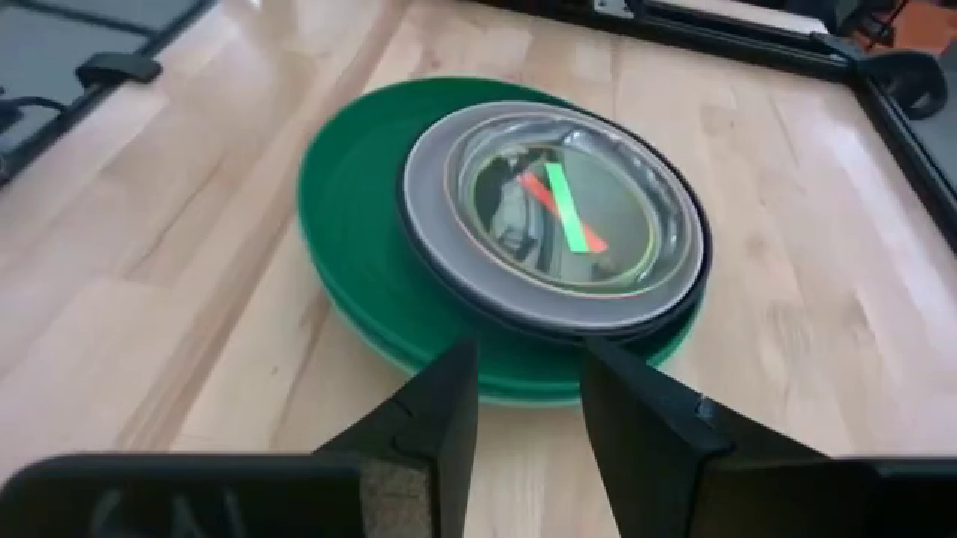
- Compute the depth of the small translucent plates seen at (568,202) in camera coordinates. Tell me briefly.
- That's 31.4 cm.
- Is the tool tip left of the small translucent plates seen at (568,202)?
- Yes
